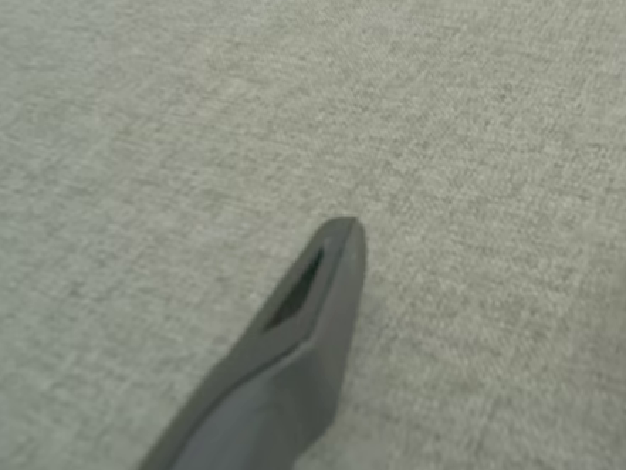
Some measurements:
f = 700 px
**Question:** Taking 30 cm as the threshold, is the spot at pixel (67, 0) beyond it from the camera?
**Answer:** No

**Question:** I wonder if the spot at pixel (294, 351) is further away from the camera than the spot at pixel (68, 314).
**Answer:** No

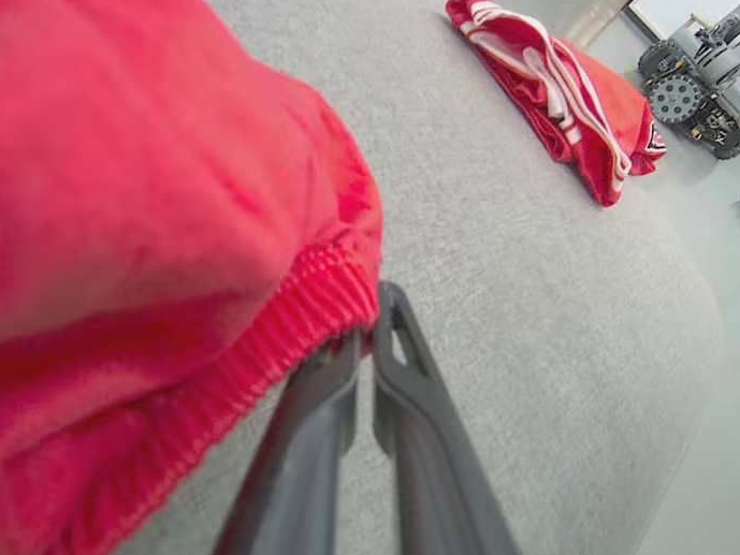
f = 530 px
**Question:** Taking 14 cm as the threshold, is the spot at pixel (630, 475) beyond it from the camera?
**Answer:** Yes

**Question:** I wonder if the spot at pixel (379, 519) is further away from the camera than the spot at pixel (543, 207).
**Answer:** No

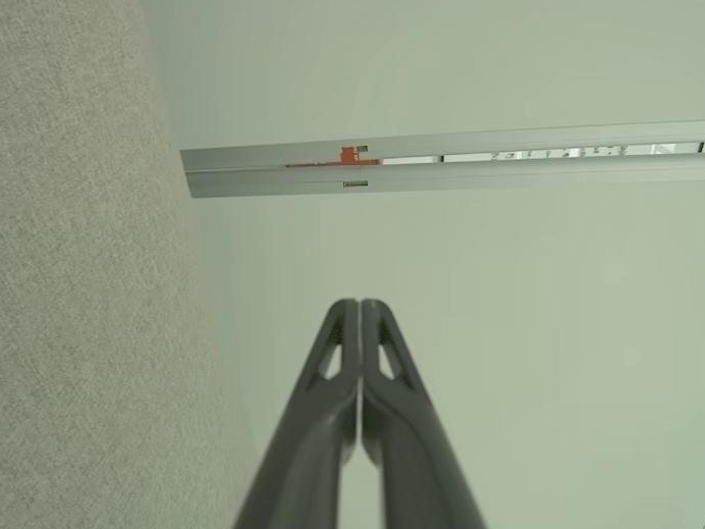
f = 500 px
**Question:** Taking 10 cm as the threshold, is the spot at pixel (49, 122) beyond it from the camera?
**Answer:** Yes

**Question:** I wonder if the spot at pixel (632, 479) is further away from the camera than the spot at pixel (176, 27).
**Answer:** Yes

